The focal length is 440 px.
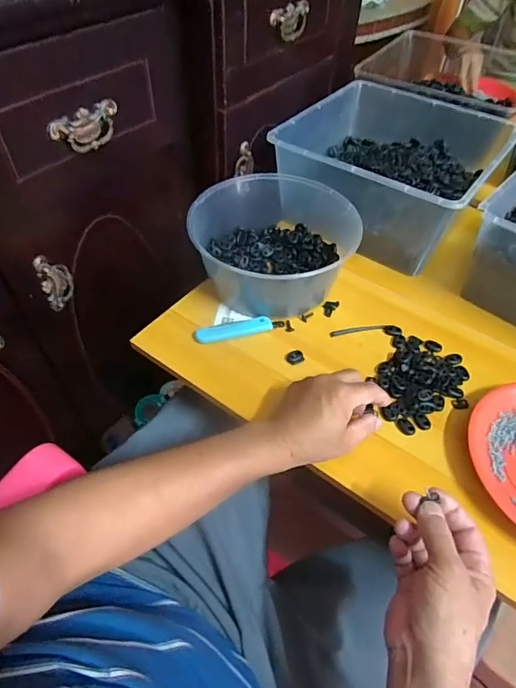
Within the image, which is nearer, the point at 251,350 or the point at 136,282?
the point at 251,350

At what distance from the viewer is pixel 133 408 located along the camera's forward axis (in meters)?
0.844

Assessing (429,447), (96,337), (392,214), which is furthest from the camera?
(96,337)

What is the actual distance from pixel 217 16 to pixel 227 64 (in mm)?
57

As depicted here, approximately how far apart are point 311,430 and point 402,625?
0.171 meters

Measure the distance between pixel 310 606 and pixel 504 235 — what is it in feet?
1.629

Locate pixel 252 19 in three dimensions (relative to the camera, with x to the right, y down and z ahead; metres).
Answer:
(-0.007, -0.433, 0.589)

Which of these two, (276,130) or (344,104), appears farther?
(344,104)

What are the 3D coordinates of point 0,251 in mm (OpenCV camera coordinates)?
(-303, -109, 520)

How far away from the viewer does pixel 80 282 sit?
0.650 m

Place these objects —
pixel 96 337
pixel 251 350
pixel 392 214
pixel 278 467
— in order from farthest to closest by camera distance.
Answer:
pixel 96 337
pixel 392 214
pixel 251 350
pixel 278 467

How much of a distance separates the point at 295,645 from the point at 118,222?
22.56 inches

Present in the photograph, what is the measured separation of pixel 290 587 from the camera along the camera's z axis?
0.497 meters

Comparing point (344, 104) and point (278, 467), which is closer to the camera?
point (278, 467)

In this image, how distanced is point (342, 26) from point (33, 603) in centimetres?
91.0

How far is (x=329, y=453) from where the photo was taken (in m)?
0.444

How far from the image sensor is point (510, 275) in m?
0.573

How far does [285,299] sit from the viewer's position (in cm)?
59.5

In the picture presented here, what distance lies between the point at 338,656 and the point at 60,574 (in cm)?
27.7

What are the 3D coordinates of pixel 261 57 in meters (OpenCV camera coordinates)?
(0.005, -0.418, 0.643)

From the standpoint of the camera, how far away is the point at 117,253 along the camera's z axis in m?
0.678

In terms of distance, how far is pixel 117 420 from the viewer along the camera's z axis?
2.751 feet

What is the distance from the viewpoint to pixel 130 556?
1.212 ft
